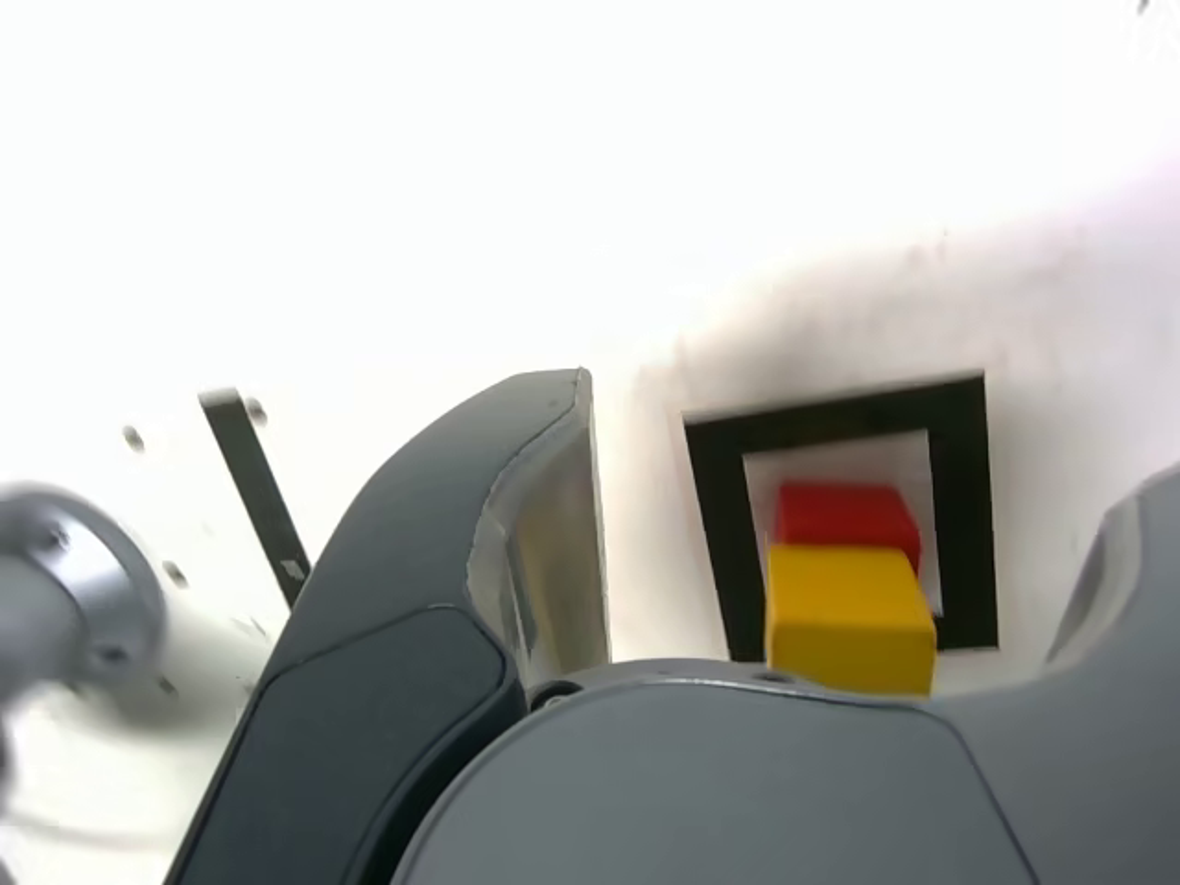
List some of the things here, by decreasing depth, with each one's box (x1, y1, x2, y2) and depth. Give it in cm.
- red cube: [774, 483, 922, 575]; 23.4 cm
- yellow cube: [765, 546, 937, 695]; 18.9 cm

